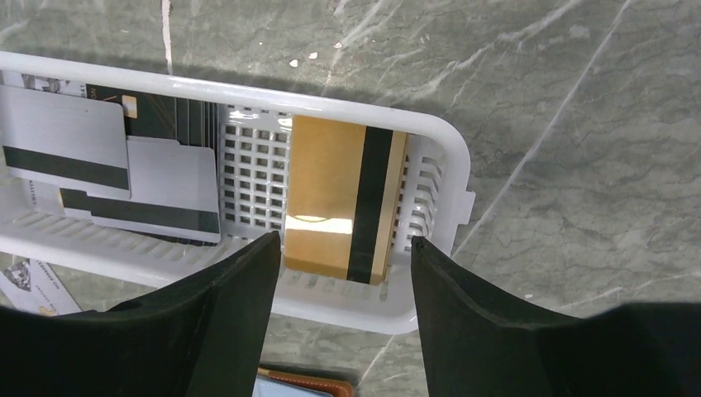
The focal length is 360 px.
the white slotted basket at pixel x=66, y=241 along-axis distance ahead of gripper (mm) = 26
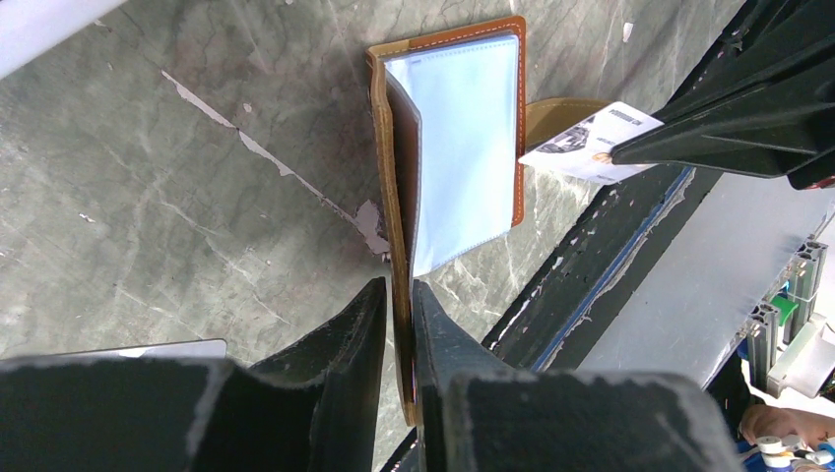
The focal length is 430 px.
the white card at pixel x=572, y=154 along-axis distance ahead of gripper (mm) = 82
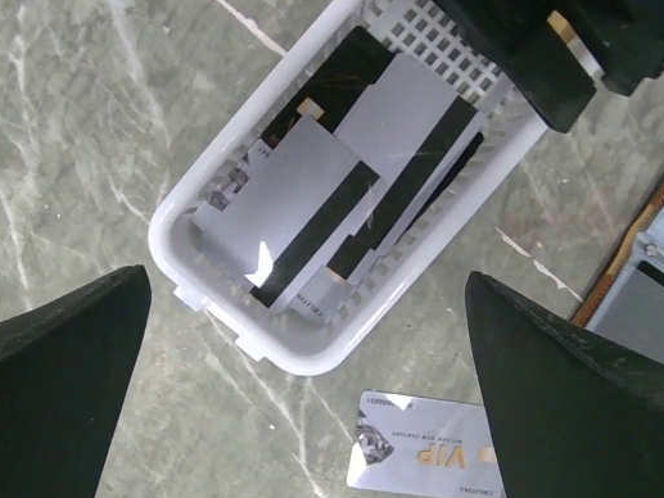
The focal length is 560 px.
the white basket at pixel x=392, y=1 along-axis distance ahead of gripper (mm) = 181
